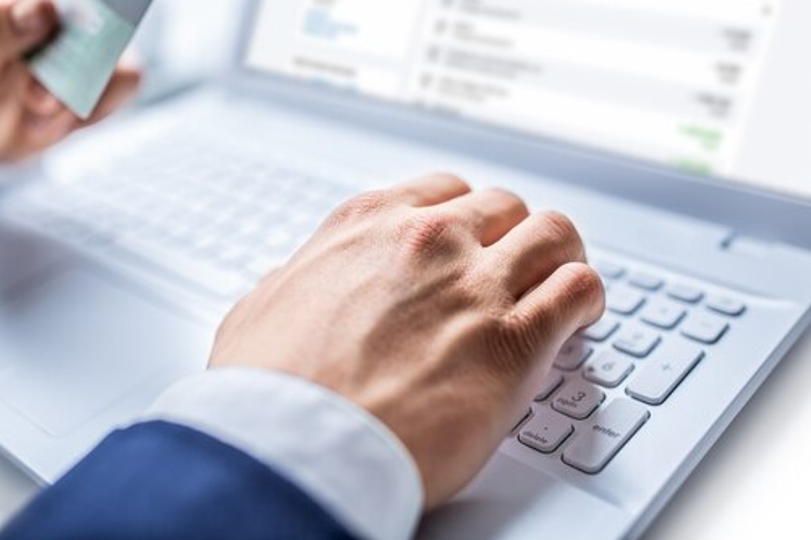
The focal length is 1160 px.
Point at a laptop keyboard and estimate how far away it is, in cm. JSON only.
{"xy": [288, 199], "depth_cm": 54.6}
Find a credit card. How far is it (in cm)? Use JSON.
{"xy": [89, 26], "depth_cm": 52.0}
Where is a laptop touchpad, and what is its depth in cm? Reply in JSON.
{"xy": [75, 346], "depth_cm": 46.1}
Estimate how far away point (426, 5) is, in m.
0.569
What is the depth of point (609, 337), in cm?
42.0
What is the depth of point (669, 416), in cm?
38.6
